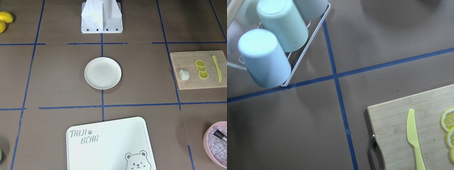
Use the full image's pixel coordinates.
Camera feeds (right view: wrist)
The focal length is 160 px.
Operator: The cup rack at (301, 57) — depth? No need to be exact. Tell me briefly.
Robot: 40 cm.
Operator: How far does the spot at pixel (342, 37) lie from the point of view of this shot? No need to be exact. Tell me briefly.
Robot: Around 40 cm.
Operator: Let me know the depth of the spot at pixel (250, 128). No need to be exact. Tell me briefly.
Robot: That's 39 cm.
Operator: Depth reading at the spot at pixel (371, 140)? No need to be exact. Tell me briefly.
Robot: I'd say 38 cm.
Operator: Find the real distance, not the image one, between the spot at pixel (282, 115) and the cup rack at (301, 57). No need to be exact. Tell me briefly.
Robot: ~15 cm
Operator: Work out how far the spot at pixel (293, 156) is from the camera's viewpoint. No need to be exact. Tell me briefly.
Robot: Depth: 38 cm.
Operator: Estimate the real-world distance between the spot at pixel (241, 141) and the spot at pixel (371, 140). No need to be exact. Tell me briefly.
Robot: About 31 cm, straight-line.
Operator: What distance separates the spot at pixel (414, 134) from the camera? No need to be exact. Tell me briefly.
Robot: Depth: 36 cm.
